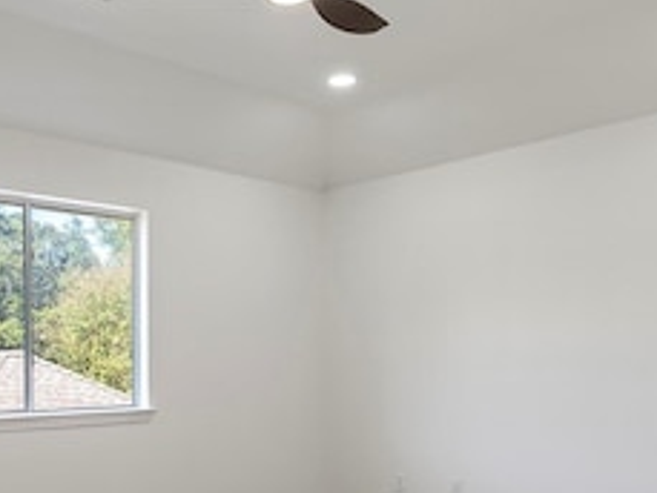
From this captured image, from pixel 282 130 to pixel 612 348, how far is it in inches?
95.0

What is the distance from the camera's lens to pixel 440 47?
4230 mm

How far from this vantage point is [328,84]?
4.68 m

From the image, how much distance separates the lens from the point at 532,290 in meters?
4.86

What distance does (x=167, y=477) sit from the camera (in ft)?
14.5

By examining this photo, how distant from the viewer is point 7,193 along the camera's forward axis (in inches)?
151

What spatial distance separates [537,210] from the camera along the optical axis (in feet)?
16.1

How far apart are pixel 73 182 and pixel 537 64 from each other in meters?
2.59

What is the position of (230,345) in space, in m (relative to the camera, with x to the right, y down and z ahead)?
(-0.70, 0.69, 4.99)

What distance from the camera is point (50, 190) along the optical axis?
4.01 metres

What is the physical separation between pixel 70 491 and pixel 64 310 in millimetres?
1078

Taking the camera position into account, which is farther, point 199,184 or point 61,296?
point 199,184

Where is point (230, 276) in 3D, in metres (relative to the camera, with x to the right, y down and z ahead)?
(-0.71, 0.22, 5.08)

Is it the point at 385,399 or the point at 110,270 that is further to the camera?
the point at 385,399

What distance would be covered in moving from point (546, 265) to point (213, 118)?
221 centimetres

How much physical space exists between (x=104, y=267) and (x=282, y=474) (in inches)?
80.1

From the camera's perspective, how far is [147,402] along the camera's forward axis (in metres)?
4.39

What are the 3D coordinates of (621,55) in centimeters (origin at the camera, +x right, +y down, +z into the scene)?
(137, -89, 425)

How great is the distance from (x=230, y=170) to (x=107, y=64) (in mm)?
1398

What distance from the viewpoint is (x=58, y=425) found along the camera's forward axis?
388 centimetres
